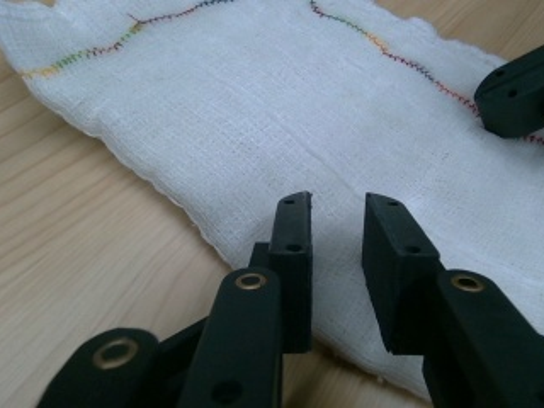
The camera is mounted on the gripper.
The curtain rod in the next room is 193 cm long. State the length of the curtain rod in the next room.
193 cm
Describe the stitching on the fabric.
Multicoloured zigzag lines
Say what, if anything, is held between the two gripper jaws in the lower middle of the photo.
Nothing
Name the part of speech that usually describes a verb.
Adverb
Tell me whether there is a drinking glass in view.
No, there isn't
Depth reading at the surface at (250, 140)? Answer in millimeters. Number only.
126
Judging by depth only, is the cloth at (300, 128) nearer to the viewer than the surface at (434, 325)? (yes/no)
No
